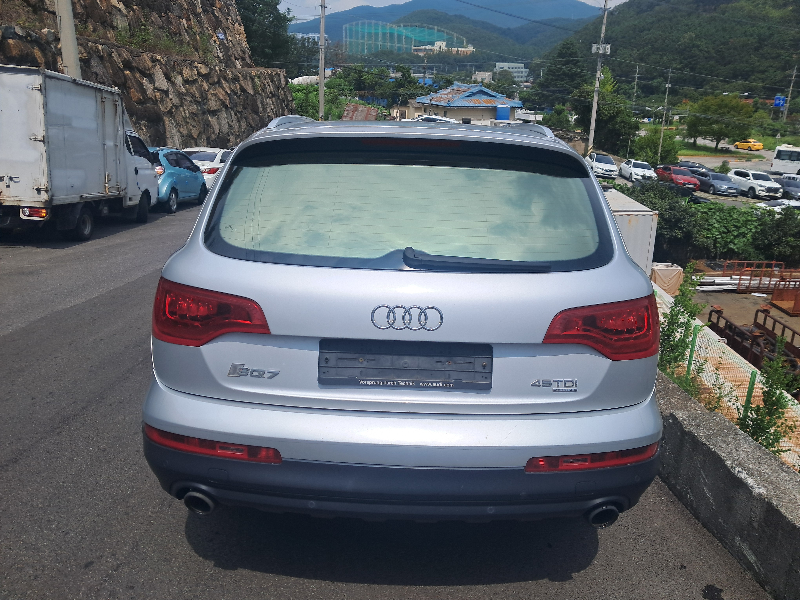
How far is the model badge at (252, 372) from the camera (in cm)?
197.0
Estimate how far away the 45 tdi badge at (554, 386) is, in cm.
195.8
